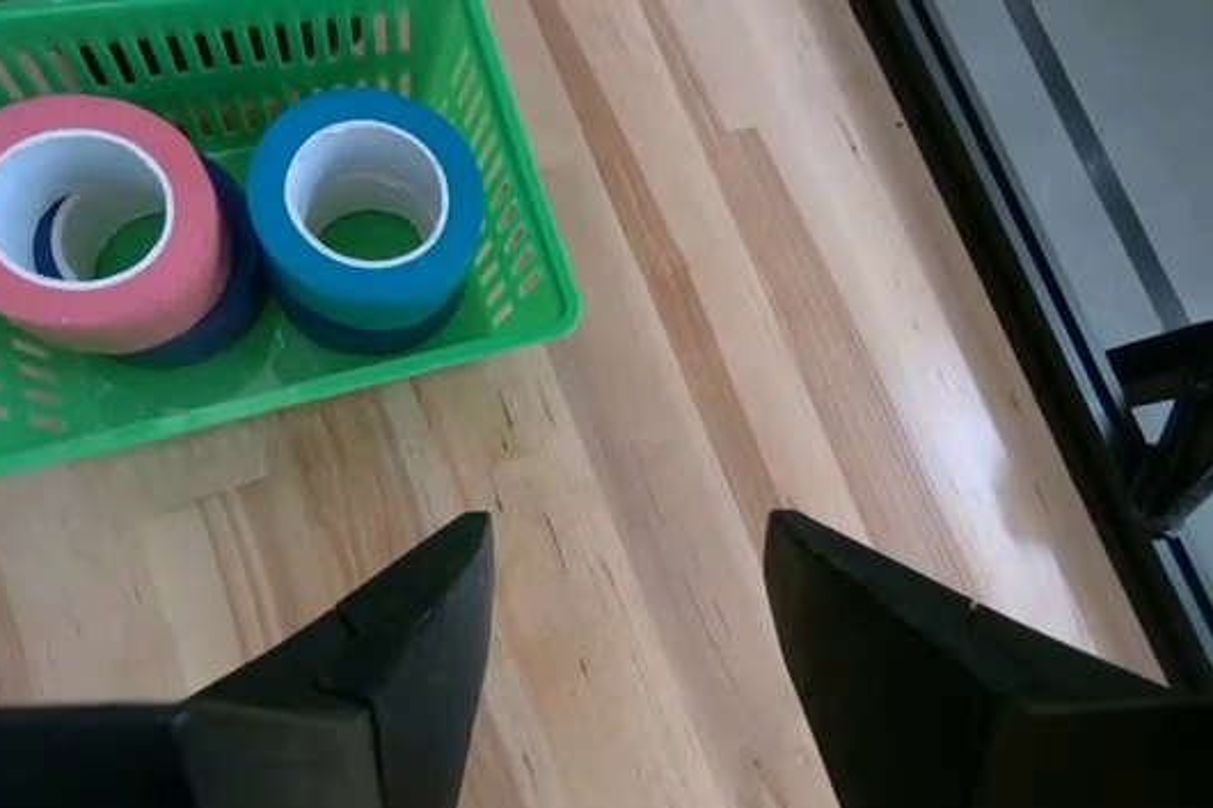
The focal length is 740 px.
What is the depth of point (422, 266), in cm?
19.2
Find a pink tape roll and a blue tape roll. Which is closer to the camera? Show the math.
Pink tape roll: pixel (65, 145), depth ≈ 18.0 cm
Blue tape roll: pixel (360, 152), depth ≈ 20.6 cm
Compare the depths: 18.0 < 20.6
Closer: pink tape roll
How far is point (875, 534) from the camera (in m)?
0.265
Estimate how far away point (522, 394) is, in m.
0.245
